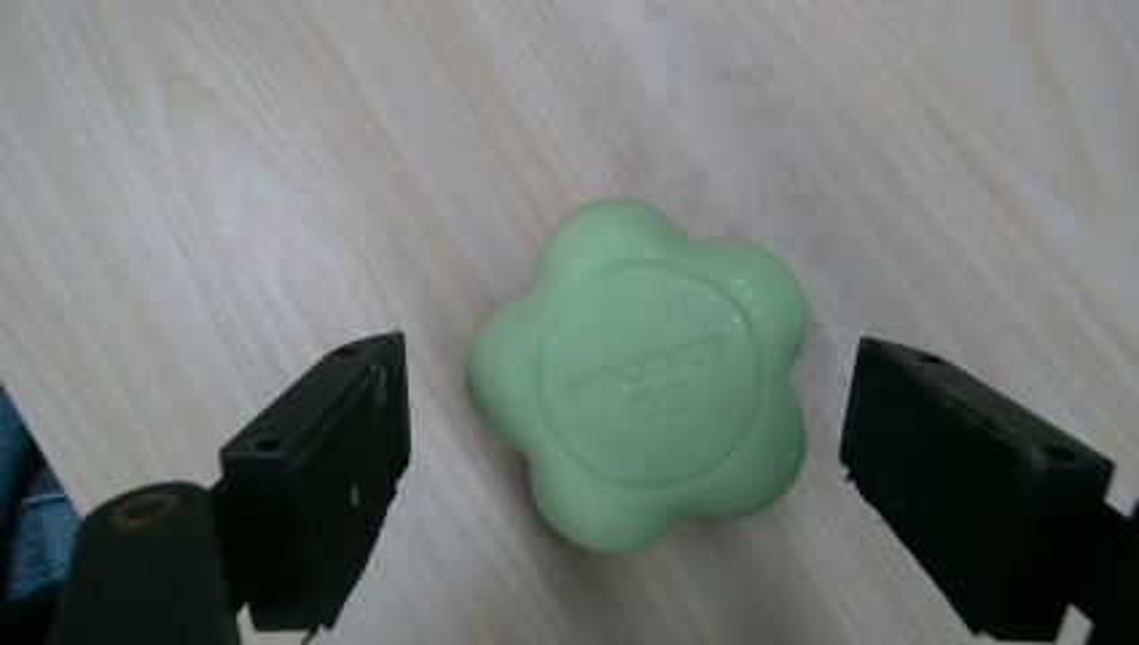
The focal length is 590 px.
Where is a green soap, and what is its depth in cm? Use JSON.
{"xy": [629, 364], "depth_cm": 10.0}
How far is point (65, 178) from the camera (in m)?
0.136
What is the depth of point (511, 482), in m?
0.134
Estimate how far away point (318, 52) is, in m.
0.139
